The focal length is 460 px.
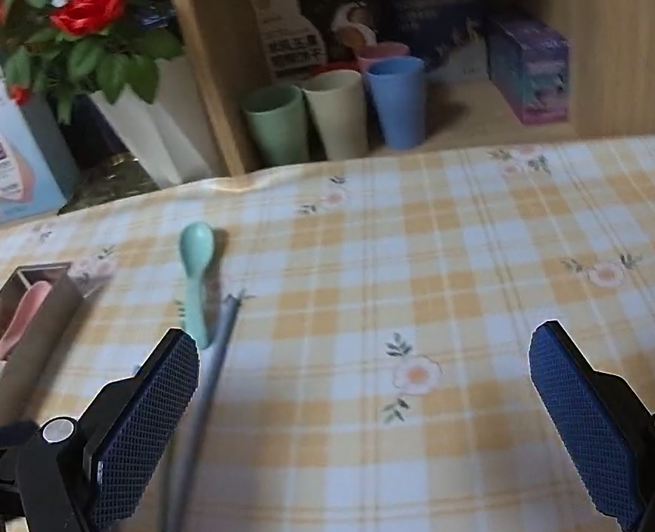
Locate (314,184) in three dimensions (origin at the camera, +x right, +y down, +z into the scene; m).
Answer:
(-0.014, -0.085, 0.474)

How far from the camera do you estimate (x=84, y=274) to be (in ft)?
1.505

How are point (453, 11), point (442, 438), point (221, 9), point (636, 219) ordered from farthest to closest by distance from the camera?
1. point (453, 11)
2. point (221, 9)
3. point (636, 219)
4. point (442, 438)

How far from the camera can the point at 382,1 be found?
0.576 meters

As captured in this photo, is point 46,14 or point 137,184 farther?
point 137,184

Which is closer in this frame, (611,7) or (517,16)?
(611,7)

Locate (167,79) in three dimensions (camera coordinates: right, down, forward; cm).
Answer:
(-17.5, -19.5, 44.2)

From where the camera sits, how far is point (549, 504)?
0.199 meters

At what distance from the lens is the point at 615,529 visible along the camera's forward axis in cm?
17.5

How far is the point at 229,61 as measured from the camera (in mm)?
468

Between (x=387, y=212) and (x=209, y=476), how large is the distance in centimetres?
27.7

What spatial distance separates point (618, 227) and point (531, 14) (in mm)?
403

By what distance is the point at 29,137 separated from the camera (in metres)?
0.585

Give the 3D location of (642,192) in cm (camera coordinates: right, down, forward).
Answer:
(29.9, -6.3, 35.9)

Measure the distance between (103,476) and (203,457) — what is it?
0.730 ft

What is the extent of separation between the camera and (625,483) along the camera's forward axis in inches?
2.37

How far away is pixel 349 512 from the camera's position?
0.745 ft

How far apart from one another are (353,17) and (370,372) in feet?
1.600

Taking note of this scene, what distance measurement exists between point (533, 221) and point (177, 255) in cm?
34.0

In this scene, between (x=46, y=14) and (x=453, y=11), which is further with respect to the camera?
(x=453, y=11)

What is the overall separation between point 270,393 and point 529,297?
0.194m

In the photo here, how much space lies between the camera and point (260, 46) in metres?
0.582

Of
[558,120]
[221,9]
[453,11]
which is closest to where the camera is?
[221,9]
